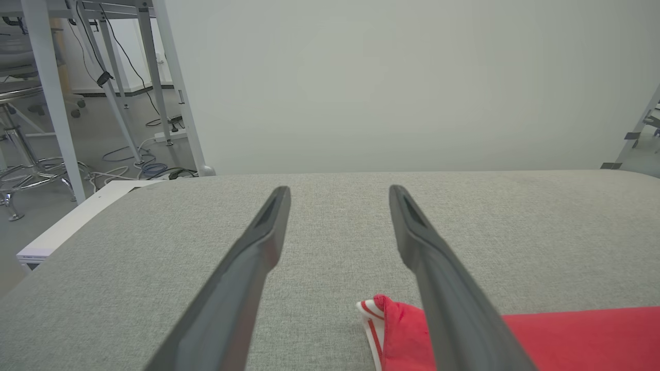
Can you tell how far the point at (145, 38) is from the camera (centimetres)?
It's 116.4 centimetres away.
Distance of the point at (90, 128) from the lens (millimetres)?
That's 1835 millimetres.
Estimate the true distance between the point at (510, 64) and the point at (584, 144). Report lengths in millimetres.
Just about 337 millimetres.
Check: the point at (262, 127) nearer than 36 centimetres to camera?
No.
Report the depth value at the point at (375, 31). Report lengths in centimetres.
The depth is 53.9 centimetres.
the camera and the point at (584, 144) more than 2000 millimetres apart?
No.
